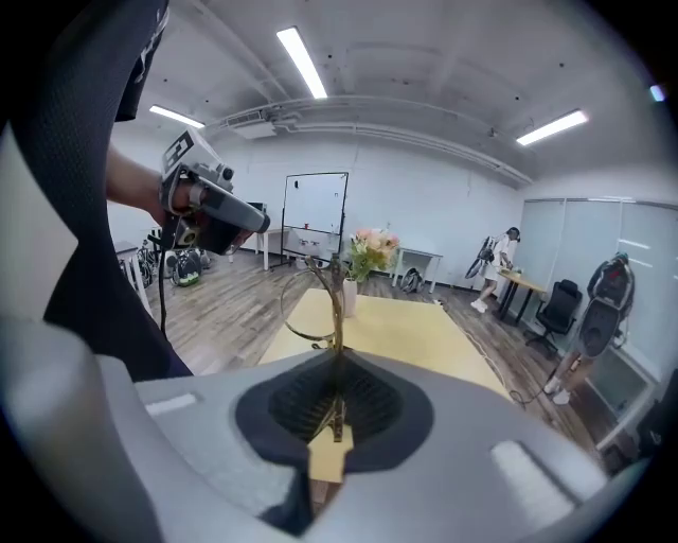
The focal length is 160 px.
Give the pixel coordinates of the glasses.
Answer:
[316, 307]

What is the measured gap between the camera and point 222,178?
19.8cm

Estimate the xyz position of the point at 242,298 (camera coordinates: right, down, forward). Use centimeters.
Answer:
(-125.2, 36.7, 186.5)

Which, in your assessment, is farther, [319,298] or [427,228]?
[427,228]

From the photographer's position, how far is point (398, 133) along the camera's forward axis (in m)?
2.220

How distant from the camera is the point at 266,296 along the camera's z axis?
2017mm

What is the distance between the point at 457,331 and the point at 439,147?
3.457 metres

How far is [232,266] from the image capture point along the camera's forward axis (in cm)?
282.3

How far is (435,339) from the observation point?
0.459m

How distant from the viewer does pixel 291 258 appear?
3.776 m

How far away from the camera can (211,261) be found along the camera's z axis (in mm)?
2925

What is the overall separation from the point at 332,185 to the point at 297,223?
2.992ft

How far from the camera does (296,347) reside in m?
0.385

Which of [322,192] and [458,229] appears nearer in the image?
[322,192]

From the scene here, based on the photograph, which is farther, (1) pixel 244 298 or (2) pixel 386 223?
(2) pixel 386 223

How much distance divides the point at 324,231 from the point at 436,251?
7.902 ft

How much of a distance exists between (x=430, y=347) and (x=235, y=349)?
55.58 inches

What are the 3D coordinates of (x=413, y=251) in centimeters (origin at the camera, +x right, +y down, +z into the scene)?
(137.0, -33.5, 278.1)
